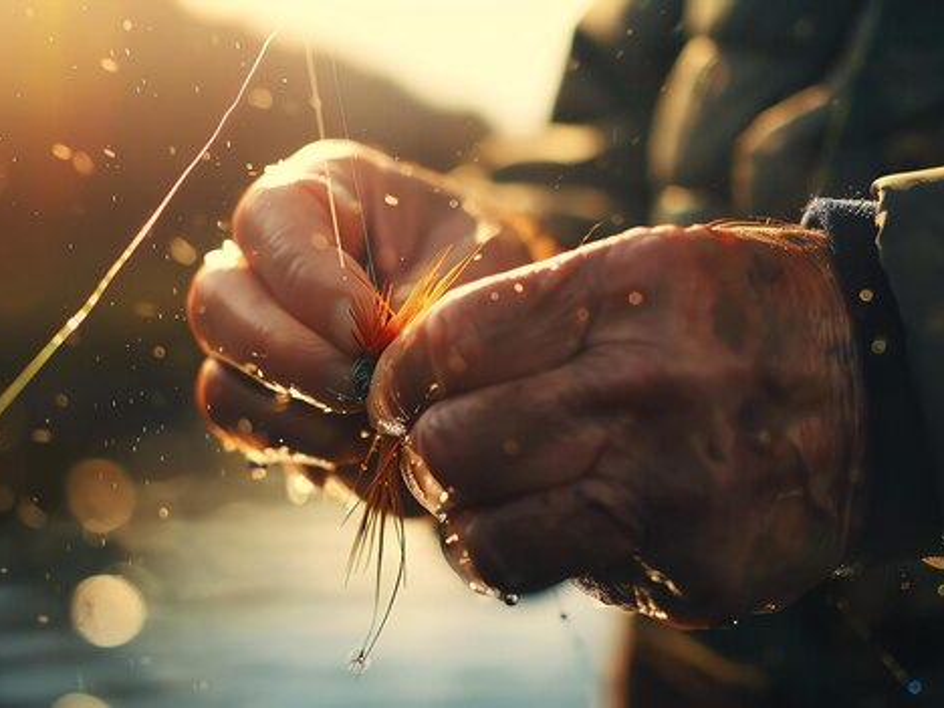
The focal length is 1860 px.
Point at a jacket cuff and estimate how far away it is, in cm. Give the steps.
Location: (884, 396)
Endpoints: (848, 202), (908, 557)
Size in pixels = sqrt((908 - 848)^2 + (557 - 202)^2) = 360 px
Actual size: about 8.9 cm
Distance from the camera = focal length * actual size / size in pixels = 1860 * 8.9 / 360 = 46.0 cm
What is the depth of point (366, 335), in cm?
56.2
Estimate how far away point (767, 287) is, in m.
0.447
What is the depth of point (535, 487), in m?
0.454
